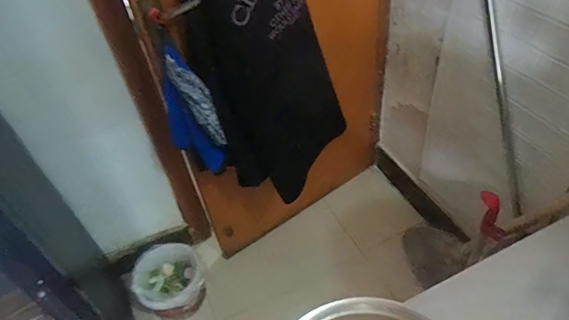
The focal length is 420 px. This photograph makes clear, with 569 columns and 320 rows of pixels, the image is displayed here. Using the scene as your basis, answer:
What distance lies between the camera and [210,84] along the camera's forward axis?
41.54 inches

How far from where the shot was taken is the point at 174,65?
38.62 inches

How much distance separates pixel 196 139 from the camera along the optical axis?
117.2 centimetres

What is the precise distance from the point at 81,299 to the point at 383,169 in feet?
4.47

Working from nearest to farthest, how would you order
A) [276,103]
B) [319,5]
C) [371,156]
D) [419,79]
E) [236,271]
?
[276,103] → [319,5] → [419,79] → [236,271] → [371,156]

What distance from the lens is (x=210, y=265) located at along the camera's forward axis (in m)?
1.67

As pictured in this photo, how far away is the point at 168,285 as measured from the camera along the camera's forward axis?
1.55 meters

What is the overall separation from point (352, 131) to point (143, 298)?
99.7cm

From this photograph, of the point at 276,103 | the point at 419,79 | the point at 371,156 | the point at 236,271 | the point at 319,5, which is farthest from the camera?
the point at 371,156

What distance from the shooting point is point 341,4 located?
1305 mm

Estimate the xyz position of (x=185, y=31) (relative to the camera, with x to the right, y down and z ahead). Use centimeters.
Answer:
(-24.0, -31.1, 101.7)

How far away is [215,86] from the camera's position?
1.05 meters

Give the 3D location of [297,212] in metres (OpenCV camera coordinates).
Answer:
(0.054, 0.221, 1.775)

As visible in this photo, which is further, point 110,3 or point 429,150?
point 429,150

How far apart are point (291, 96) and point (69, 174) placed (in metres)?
0.75

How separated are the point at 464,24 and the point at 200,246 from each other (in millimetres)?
1265

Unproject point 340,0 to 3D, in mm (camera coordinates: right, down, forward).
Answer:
(173, -491, 1292)

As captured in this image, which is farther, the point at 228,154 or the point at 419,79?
the point at 419,79

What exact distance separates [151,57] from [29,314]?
2.568 feet

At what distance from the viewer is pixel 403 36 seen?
4.590ft

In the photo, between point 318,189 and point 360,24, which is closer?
point 360,24

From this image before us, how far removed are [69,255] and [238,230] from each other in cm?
58.8

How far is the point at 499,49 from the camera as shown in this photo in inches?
40.61
